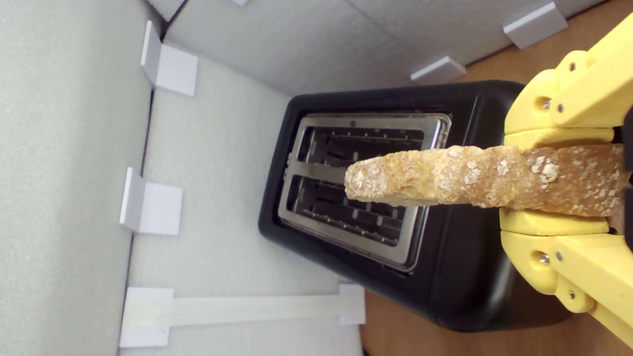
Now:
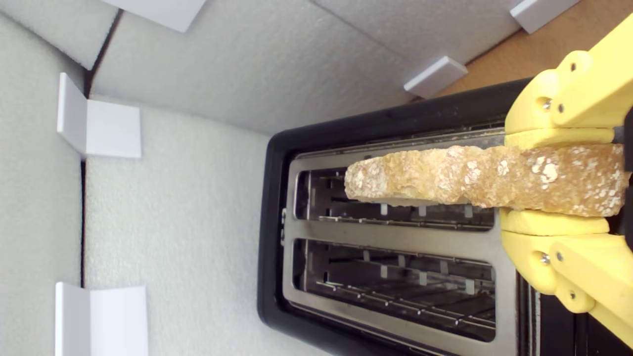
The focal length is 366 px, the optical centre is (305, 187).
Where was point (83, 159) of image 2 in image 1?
[153, 88]
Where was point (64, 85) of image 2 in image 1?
[148, 30]
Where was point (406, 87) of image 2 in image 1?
[412, 77]
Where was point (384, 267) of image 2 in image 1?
[355, 210]
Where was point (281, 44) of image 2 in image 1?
[313, 26]
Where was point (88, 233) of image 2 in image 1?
[149, 142]
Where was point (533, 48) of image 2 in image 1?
[521, 61]
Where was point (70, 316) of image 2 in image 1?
[131, 192]
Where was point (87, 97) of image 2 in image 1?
[161, 41]
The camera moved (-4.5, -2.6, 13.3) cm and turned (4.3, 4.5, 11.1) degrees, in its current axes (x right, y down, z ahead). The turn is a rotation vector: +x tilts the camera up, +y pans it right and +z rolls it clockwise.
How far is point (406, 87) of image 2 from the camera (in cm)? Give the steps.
Match in image 1: (412, 77)
Lens distortion: small
With the camera's turn undone = (412, 77) rotated by (-4.3, -4.5, -11.1) degrees = (360, 93)
Parallax in x = 360 − 406 = -46 px
Pixels from centre = 360 − 305 = 55 px
Depth = (focal length × move right − pixels from centre × move ahead) / parallax = (366 × (-4.5) − 55 × 13.3) / (-46) = (-1647 − 731.5) / (-46) = -2378.5 / (-46) = 51.7 cm
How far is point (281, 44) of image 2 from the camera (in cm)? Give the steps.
Match in image 1: (313, 26)
Lens distortion: small
With the camera's turn undone = (313, 26) rotated by (-4.3, -4.5, -11.1) degrees = (257, 61)
Parallax in x = 257 − 281 = -24 px
Pixels from centre = 257 − 305 = -48 px
Depth = (focal length × move right − pixels from centre × move ahead) / parallax = (366 × (-4.5) − (-48) × 13.3) / (-24) = (-1647 − (-638.4)) / (-24) = -1008.6 / (-24) = 42.0 cm
